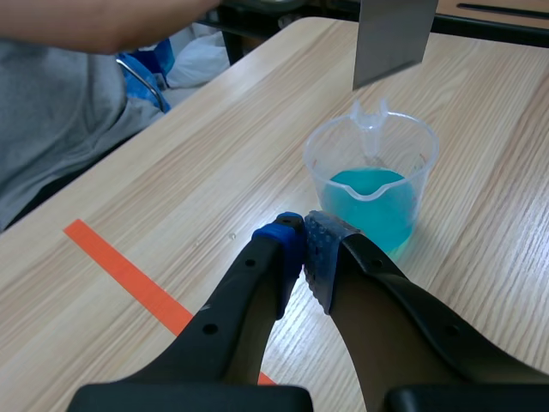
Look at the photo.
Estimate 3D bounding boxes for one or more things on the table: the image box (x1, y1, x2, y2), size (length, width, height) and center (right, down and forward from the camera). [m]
clear plastic measuring cup: [304, 100, 438, 256], [0.092, 0.091, 0.088], [0.074, -0.016, 0.274] m

